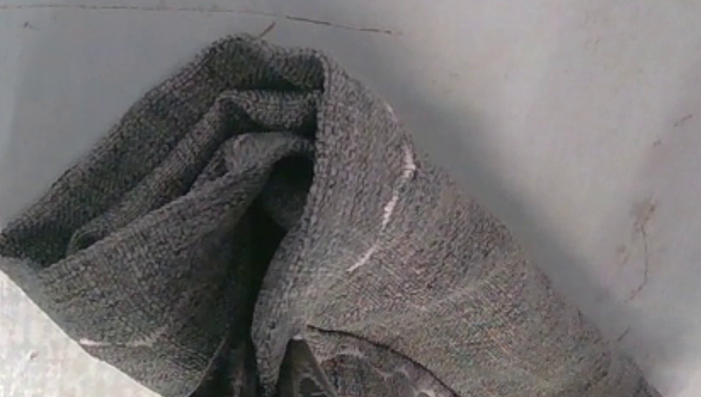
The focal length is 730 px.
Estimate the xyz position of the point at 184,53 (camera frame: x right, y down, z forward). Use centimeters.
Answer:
(-3.2, -2.7, 13.9)

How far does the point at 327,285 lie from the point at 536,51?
0.245ft

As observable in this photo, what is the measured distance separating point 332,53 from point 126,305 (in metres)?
0.066

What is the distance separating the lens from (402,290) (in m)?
0.180

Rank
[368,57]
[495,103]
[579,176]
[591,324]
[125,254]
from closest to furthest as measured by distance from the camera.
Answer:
[125,254]
[368,57]
[495,103]
[579,176]
[591,324]

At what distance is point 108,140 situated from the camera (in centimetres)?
13.9

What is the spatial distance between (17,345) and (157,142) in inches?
2.20

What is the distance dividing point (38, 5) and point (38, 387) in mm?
88

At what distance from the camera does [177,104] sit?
0.143 metres

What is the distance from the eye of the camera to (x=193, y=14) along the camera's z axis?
137 millimetres

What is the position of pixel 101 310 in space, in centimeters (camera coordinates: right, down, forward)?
(-4.8, 2.1, 13.4)

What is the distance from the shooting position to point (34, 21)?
12.4cm

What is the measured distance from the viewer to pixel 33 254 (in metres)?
0.140

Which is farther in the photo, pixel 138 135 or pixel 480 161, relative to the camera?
pixel 480 161

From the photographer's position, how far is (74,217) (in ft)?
0.470

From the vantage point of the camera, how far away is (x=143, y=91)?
139 millimetres

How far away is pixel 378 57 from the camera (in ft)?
0.523

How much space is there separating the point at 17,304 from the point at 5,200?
0.026 m

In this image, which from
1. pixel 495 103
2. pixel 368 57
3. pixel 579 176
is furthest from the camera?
pixel 579 176

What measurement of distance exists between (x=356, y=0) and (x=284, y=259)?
5.5cm

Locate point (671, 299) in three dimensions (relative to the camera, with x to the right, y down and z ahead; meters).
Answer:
(0.109, 0.035, 0.260)

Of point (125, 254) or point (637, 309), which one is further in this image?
point (637, 309)

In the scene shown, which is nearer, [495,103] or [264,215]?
[264,215]
